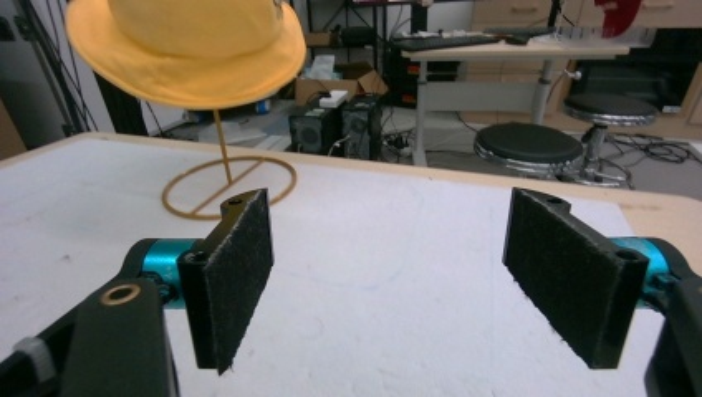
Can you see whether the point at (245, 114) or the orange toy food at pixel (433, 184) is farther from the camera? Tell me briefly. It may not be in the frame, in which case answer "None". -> None
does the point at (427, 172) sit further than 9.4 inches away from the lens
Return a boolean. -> True
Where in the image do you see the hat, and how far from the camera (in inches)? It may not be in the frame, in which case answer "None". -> (186, 45), 11.1 inches
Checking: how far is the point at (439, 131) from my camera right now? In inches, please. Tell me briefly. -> Somewhere near 96.0 inches.
